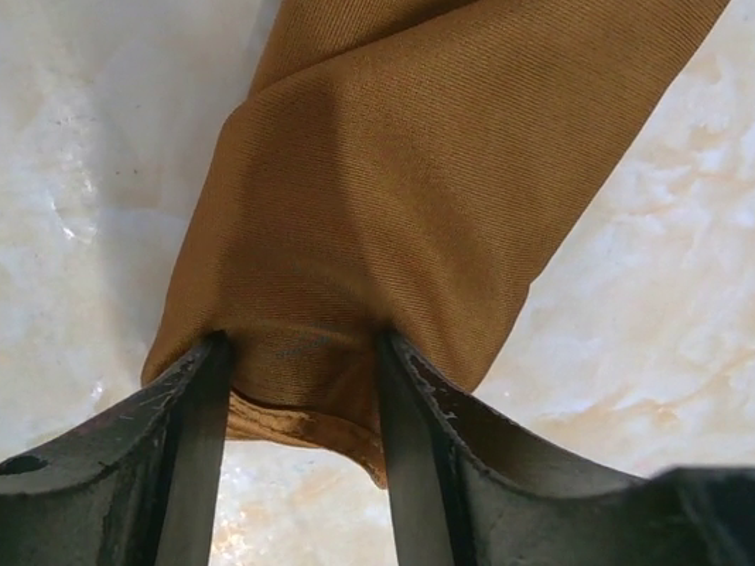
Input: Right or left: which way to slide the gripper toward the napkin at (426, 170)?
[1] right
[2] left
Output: 1
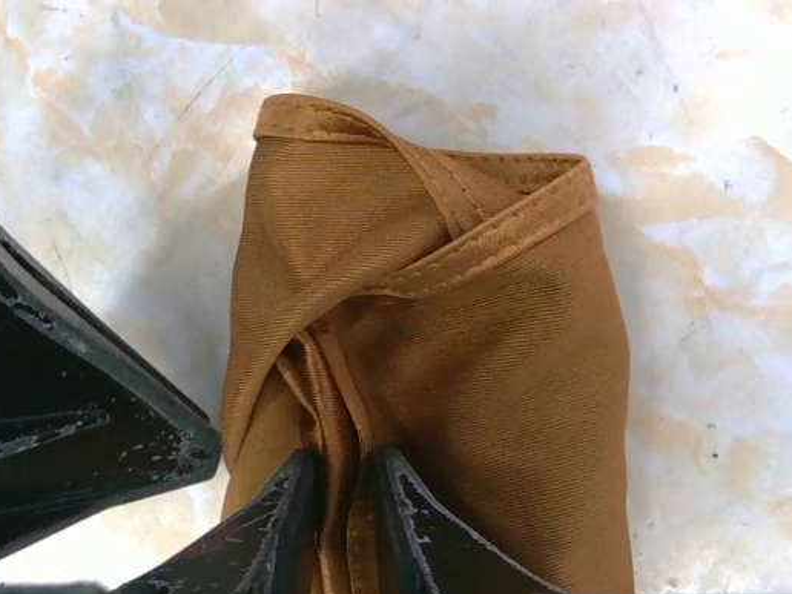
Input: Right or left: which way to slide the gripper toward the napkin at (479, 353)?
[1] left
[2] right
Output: 2
